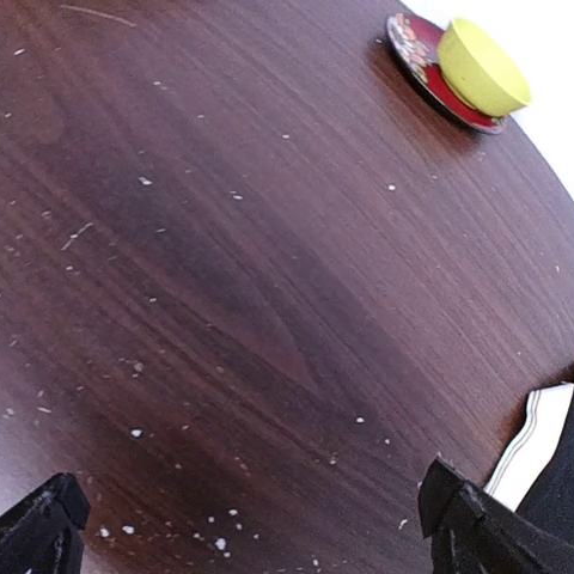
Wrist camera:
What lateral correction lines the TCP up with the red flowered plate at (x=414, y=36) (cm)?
right 16.7

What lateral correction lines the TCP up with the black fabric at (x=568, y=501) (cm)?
right 26.2

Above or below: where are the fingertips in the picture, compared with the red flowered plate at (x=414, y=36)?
below

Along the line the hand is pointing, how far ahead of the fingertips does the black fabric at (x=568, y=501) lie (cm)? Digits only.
7.5

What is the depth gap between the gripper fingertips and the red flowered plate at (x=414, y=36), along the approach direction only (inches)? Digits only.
13.7

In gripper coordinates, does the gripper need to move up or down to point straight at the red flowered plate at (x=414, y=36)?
up

